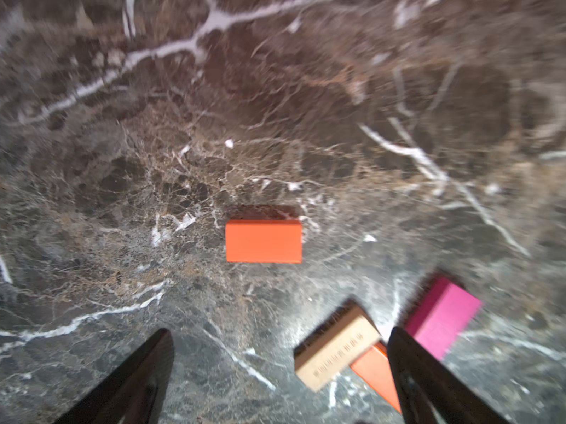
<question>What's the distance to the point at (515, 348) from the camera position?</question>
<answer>8.4 inches</answer>
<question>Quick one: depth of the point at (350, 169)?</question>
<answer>7.5 inches</answer>
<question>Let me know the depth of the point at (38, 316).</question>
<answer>8.6 inches</answer>
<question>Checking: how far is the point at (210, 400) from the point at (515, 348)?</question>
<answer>10.8 inches</answer>
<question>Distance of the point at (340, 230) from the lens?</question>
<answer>7.8 inches</answer>
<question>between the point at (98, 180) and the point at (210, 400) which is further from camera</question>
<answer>The point at (210, 400)</answer>
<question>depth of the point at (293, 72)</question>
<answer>7.1 inches</answer>
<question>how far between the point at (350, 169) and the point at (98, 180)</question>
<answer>8.3 inches</answer>
